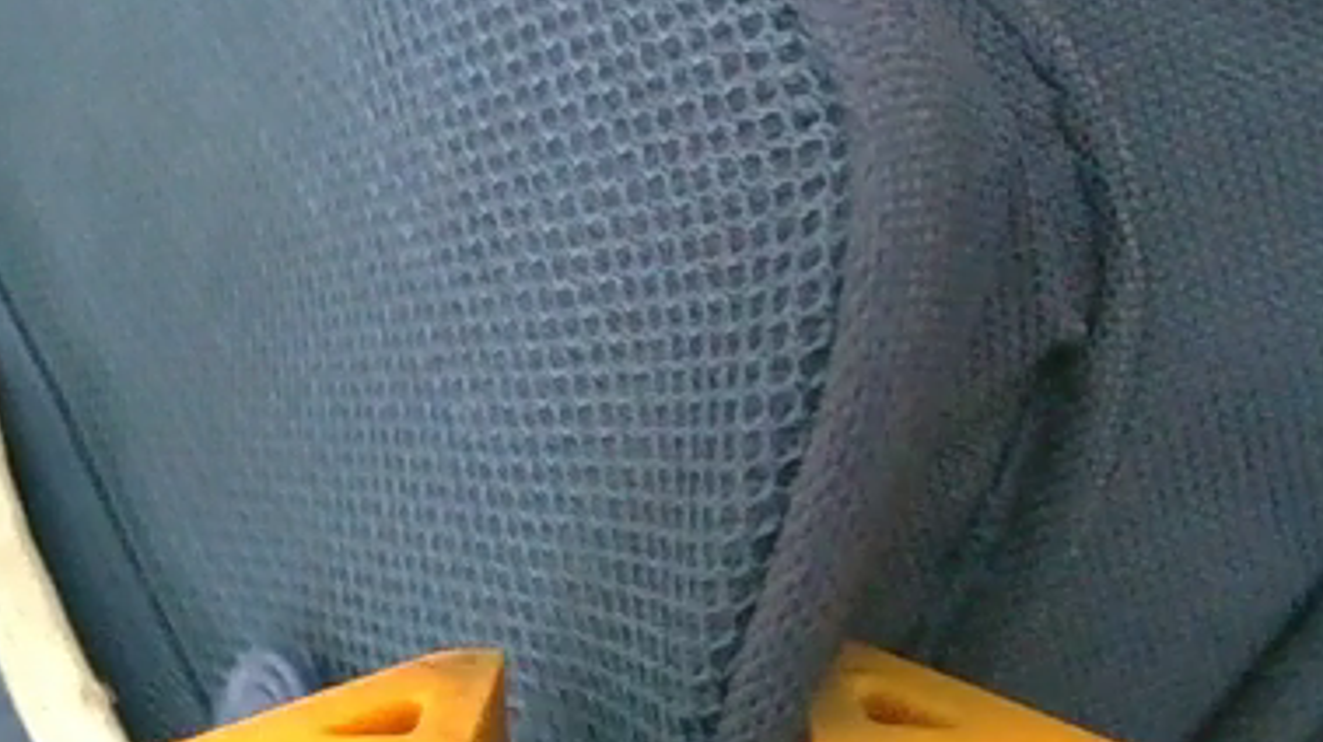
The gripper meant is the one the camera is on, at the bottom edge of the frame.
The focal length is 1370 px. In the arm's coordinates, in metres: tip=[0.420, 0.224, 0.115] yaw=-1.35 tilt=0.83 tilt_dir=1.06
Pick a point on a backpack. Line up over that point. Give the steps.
Backpack: pixel (453, 148)
Going straight down, the gripper lands at: (665, 736)
Offset right in the image ≈ -0.013 m
Offset up in the image ≈ 0.041 m
Image right, in the arm's axes = (cos(yaw), sin(yaw)) = (cos(-1.35), sin(-1.35)) = (0.219, -0.976)
Image up, in the arm's axes = (-sin(yaw), cos(yaw)) = (0.976, 0.219)
Move = offset right × image right + offset up × image up = -0.013 × (0.219, -0.976) + 0.041 × (0.976, 0.219) = (0.037, 0.022) m
Goal = tip + move = (0.420, 0.224) + (0.037, 0.022) = (0.457, 0.246) m
Distance to move = √(0.037² + 0.022²) = 0.043 m
Lined up before moving (within 0.02 m)? 0.043 ≥ 0.02, so no
